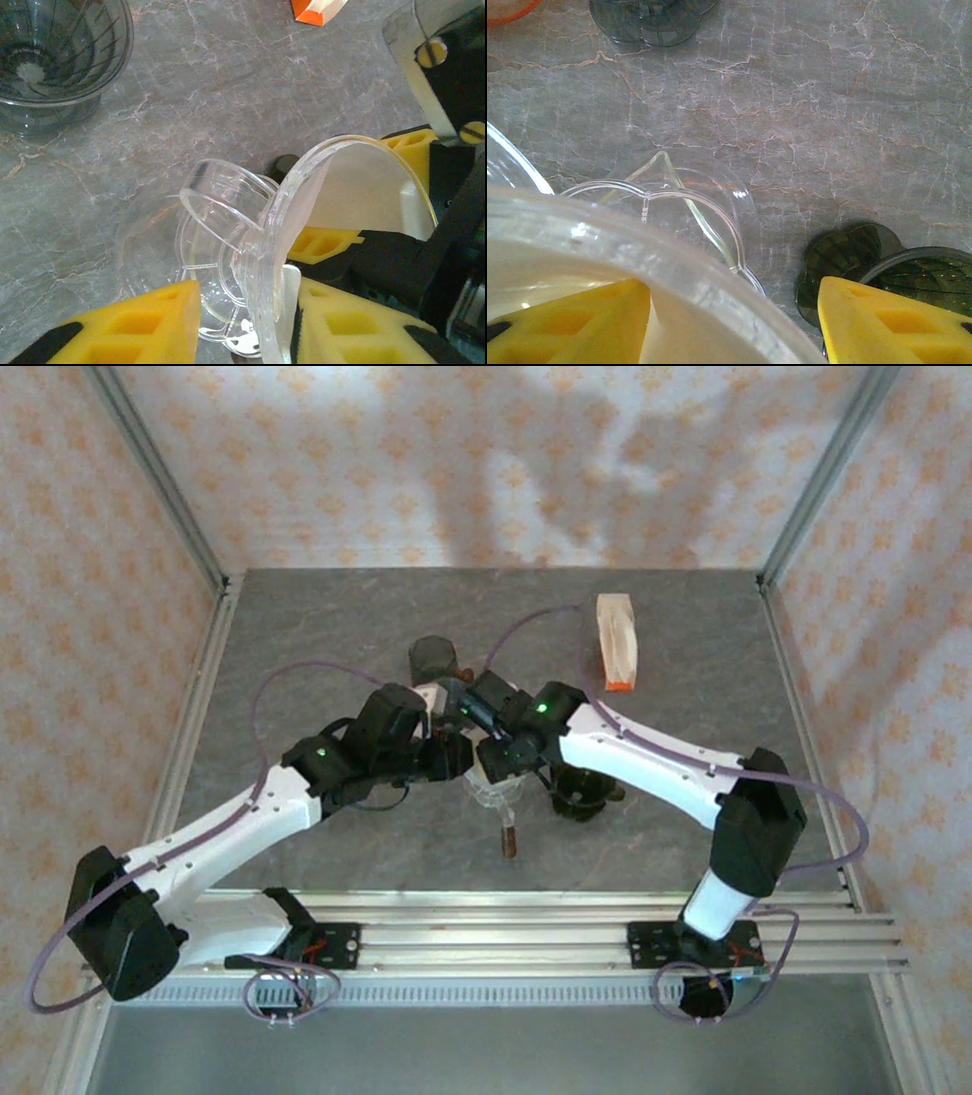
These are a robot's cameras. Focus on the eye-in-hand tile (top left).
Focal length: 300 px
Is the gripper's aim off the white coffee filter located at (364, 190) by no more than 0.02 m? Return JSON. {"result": false}
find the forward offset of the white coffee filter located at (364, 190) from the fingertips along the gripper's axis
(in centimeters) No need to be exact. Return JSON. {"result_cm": 5}
